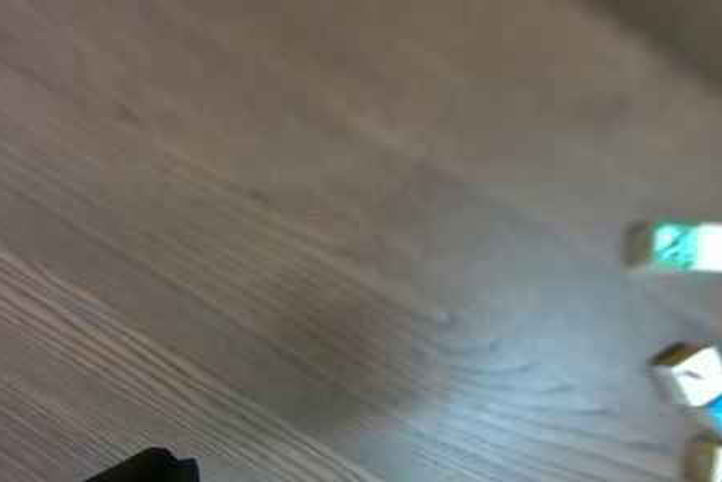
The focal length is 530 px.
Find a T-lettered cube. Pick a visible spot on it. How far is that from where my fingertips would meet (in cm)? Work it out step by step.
Where the fingertips would meet: pixel (435, 481), depth ≈ 9.5 cm
T-lettered cube: pixel (691, 372), depth ≈ 35.3 cm
Forward = object depth − fingertip depth = 35.3 − 9.5 = 25.8 cm
Right of the fingertips ≈ 17.0 cm
Down from the fingertips ≈ 1.8 cm
Straight-line distance = √(forward² + right² + down²) = √(25.8² + 17.0² + 1.8²) = 30.9 cm
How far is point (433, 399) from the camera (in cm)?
36.8
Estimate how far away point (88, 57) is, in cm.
36.7
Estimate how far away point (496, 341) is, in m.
0.375
